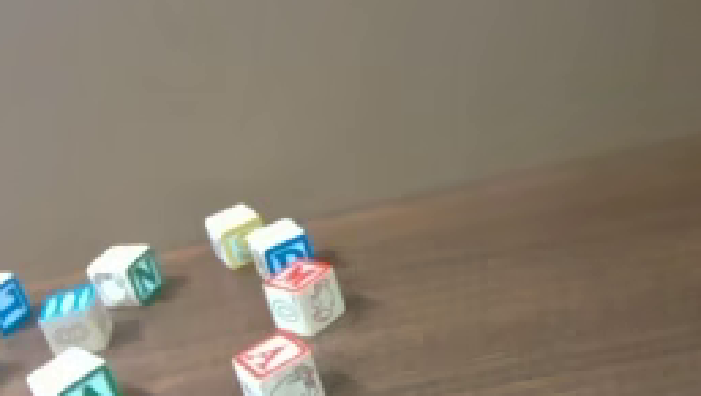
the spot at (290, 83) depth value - 61.3 centimeters
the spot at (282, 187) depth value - 64.6 centimeters
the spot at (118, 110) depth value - 62.5 centimeters
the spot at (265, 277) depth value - 56.6 centimeters
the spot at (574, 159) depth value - 63.0 centimeters
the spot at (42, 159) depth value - 64.1 centimeters
